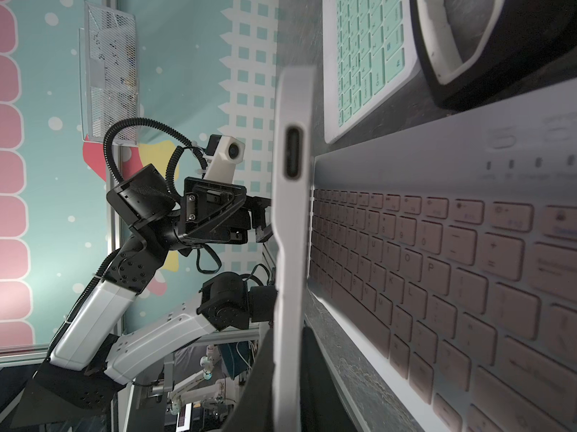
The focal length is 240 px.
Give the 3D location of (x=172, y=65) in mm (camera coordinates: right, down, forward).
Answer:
(-318, -384, 657)

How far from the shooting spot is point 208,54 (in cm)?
67.5

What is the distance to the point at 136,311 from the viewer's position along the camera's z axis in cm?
72.8

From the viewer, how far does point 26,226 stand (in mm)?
631

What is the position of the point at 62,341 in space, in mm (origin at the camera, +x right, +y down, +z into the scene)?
(-348, 180, 382)

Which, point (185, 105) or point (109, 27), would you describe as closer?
point (109, 27)

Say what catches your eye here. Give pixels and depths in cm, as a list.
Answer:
- pink-keyed keypad [457, 281]: 11.3 cm

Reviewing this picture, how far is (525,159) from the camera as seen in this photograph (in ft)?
0.289

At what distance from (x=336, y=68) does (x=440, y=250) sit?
23.6cm

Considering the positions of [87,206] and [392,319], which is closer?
[392,319]

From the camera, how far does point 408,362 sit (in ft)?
0.472

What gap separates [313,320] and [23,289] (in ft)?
2.611

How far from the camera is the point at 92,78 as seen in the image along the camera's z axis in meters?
0.490

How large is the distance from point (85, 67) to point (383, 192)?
2.051 ft

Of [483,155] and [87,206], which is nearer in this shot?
[483,155]

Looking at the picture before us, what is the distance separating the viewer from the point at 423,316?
5.20 inches

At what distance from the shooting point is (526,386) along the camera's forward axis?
0.087 metres

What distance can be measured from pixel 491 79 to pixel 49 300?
37.96 inches
